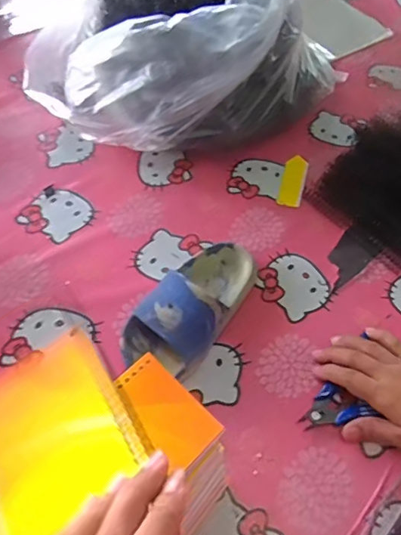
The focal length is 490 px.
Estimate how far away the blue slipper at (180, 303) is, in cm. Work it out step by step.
Opposite edges: (213, 245), (128, 367)
Real span across the line of sight ~ 15.2 cm
Span in pixels = sqrt((213 - 128)**2 + (367 - 245)**2) = 149 px
Depth = focal length * real span / span in pixels = 490 * 15.2 / 149 = 50.0 cm
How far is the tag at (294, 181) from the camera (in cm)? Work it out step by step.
Opposite edges: (299, 155), (286, 206)
Real span across the line of sight ~ 7.0 cm
Span in pixels = sqrt((299 - 286)**2 + (206 - 155)**2) = 53 px
Depth = focal length * real span / span in pixels = 490 * 7.0 / 53 = 64.7 cm
